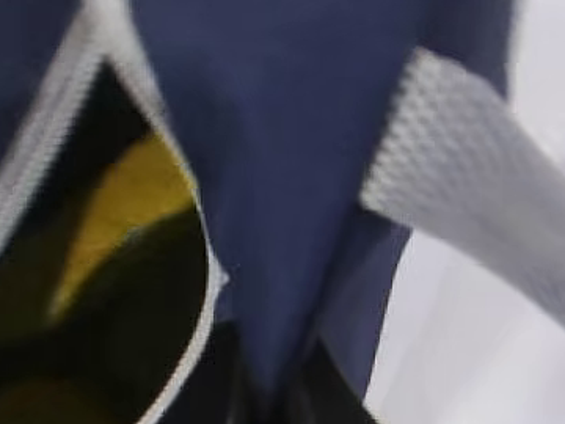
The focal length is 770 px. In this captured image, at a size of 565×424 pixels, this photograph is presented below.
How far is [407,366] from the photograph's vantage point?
1.094 ft

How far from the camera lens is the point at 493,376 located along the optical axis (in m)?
0.330

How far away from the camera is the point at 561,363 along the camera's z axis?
32.7cm

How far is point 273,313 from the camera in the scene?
0.367 feet

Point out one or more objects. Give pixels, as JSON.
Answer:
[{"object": "bag", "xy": [313, 49]}, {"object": "yellow banana", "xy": [129, 211]}]

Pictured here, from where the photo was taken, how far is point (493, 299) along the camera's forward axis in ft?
1.090

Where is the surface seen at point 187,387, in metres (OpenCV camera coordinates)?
(-0.012, 0.022, 0.095)

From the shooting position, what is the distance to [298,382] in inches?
3.78

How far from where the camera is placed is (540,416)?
326 mm

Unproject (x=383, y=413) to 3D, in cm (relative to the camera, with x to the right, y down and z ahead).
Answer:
(4.4, 8.7, 33.4)

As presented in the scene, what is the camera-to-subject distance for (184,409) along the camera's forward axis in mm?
90
